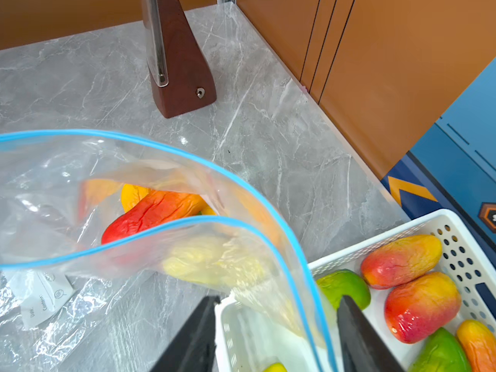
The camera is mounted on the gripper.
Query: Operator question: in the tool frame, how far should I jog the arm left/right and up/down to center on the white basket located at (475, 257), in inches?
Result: It's 10.2 inches to the right and 6.6 inches down in the gripper's frame.
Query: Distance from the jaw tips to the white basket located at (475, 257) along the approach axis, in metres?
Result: 0.191 metres along the approach axis.
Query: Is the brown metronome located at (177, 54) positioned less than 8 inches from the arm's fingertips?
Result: Nope
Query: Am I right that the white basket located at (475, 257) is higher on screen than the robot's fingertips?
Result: Yep.
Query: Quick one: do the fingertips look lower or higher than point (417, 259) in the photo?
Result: The fingertips are lower in the photo.
